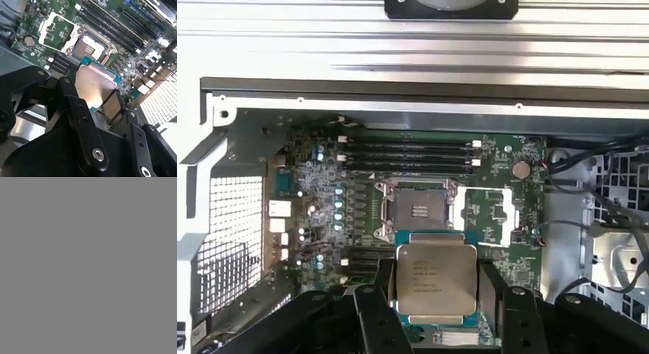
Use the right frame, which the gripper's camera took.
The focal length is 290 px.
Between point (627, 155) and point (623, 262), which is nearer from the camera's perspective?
point (623, 262)

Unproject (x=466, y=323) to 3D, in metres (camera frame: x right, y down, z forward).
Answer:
(0.029, 0.078, 0.158)

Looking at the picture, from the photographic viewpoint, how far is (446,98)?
18.5cm

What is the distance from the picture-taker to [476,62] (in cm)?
35.4

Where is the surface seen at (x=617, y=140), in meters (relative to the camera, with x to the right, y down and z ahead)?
(0.234, -0.046, 0.332)

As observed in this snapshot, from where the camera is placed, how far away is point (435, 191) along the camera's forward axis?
33.2 centimetres

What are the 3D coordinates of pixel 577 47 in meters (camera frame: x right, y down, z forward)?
(0.199, -0.162, 0.352)

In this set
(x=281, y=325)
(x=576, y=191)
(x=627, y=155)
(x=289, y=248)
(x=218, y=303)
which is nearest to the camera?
(x=281, y=325)

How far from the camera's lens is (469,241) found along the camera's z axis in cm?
16.2

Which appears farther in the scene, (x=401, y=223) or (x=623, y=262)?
(x=401, y=223)

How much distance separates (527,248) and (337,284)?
22.5cm

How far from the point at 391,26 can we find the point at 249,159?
0.23 m

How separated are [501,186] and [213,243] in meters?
0.28

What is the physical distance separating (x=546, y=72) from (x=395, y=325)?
360 millimetres

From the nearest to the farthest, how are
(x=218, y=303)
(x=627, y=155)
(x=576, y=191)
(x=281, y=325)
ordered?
(x=281, y=325), (x=218, y=303), (x=627, y=155), (x=576, y=191)

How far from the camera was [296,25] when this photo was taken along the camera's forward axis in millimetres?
355

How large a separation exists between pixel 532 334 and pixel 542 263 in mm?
304

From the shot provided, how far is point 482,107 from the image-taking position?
185 millimetres

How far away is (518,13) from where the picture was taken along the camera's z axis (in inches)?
13.86

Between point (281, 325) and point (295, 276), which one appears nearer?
point (281, 325)

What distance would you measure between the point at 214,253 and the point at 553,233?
351 millimetres

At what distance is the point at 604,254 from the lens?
0.26m

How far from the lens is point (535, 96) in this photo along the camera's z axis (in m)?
0.18
